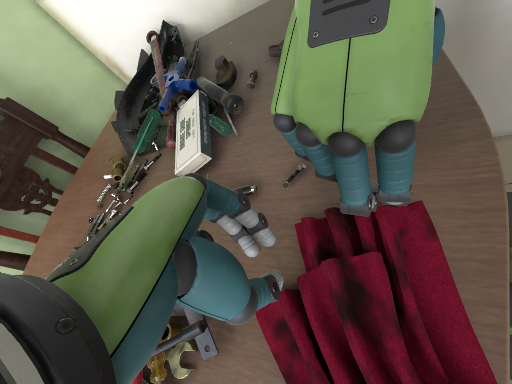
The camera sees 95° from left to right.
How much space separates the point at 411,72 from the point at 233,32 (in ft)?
2.13

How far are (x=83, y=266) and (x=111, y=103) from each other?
103.2 cm

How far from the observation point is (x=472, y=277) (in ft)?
0.61

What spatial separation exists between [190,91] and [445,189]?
20.88 inches

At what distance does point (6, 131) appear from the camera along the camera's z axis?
599 mm

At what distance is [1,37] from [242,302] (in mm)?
1003

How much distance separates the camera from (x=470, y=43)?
63.0 centimetres

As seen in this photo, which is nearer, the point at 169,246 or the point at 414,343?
the point at 169,246

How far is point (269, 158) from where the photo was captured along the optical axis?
347 mm

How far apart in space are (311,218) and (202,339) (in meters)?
0.17

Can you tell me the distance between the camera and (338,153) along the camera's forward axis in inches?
4.55

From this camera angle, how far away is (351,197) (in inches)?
5.33

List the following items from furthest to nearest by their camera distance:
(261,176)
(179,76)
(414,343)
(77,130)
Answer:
(77,130) → (179,76) → (261,176) → (414,343)

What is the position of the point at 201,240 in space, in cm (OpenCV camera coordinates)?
(-2.4, 2.1, 10.2)

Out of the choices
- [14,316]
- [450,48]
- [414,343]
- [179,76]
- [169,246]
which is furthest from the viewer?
[450,48]

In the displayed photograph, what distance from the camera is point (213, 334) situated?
26.4 centimetres

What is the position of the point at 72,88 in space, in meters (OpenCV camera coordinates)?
(-0.618, -0.348, 0.791)

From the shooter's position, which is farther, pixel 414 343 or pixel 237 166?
pixel 237 166

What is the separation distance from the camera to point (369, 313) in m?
0.19

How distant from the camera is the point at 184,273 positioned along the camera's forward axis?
0.297ft

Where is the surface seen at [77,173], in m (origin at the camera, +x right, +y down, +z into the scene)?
(-0.516, -0.053, 0.679)

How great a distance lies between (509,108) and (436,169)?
896 millimetres

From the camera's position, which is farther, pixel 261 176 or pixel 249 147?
pixel 249 147
